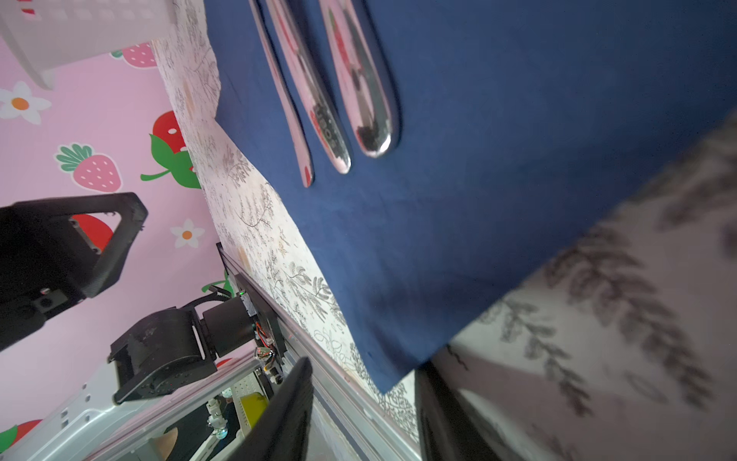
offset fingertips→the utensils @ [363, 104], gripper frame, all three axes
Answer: Along the gripper's own axes, the utensils @ [363, 104] is offset from the fingertips by 0.1 centimeters right, 8.3 centimeters up and 1.5 centimeters forward.
